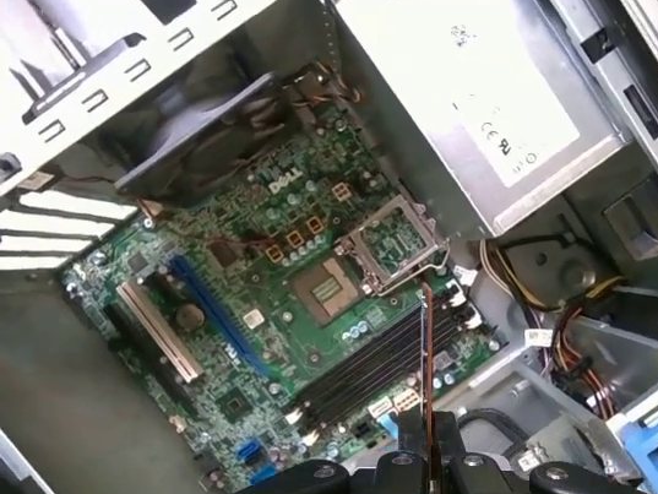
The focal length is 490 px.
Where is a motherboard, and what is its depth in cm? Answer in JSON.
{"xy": [260, 307], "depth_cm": 36.6}
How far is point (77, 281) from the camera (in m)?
0.358
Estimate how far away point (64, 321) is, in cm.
34.0
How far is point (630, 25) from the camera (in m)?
0.208
